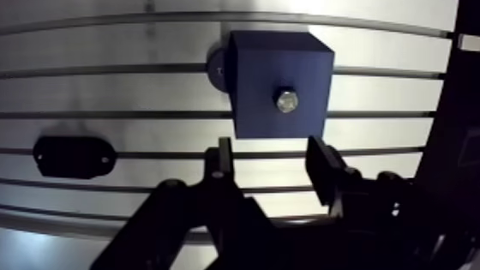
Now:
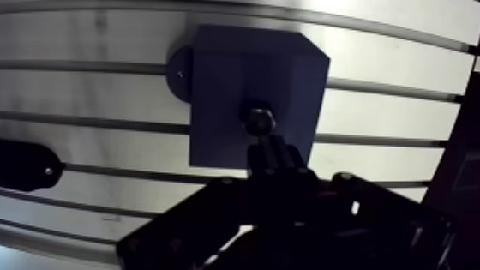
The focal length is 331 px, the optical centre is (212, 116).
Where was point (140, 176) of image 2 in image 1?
[185, 157]
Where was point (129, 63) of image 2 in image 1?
[175, 64]
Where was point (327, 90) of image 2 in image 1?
[333, 76]
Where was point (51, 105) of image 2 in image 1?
[107, 102]
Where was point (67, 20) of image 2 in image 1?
[121, 31]
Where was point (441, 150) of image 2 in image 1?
[431, 120]
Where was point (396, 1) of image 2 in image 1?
[383, 2]
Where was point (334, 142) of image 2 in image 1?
[342, 117]
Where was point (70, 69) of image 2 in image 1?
[124, 71]
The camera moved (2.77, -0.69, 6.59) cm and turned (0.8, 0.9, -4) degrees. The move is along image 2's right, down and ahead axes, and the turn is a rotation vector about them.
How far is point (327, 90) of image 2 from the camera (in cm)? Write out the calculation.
Same point in image 1: (333, 76)
Lens distortion: too large to triangulate
Estimated depth ≈ 25.1 cm
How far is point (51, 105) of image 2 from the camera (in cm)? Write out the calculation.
Same point in image 1: (107, 102)
Lens distortion: too large to triangulate
Estimated depth ≈ 26.0 cm
